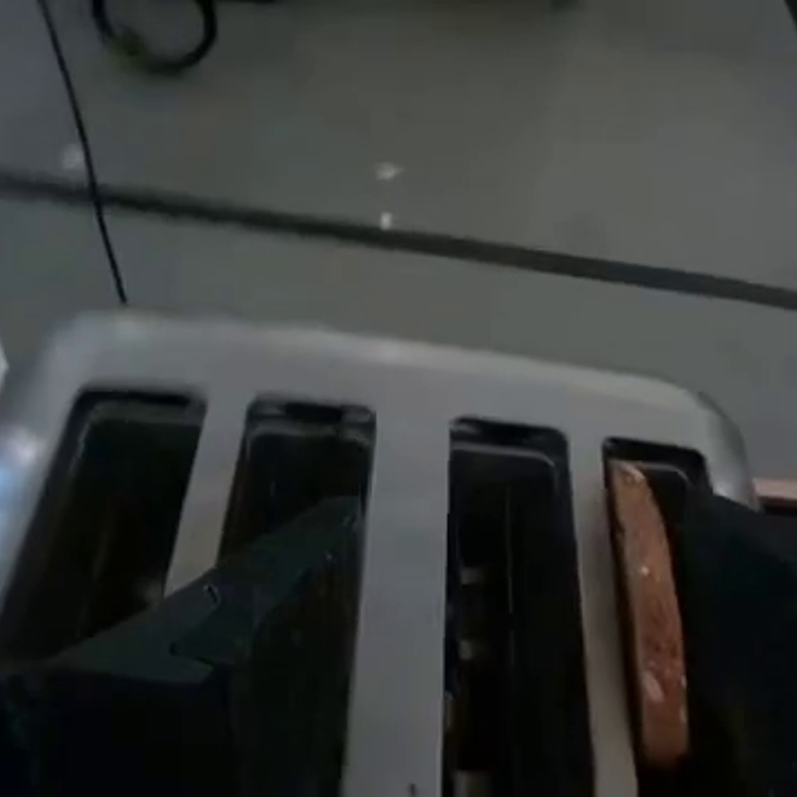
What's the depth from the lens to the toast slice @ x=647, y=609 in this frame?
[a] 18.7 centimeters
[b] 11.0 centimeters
a
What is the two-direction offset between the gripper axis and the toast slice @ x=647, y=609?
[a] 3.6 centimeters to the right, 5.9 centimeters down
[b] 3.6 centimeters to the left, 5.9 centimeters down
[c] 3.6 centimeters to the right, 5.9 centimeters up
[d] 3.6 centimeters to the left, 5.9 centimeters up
a
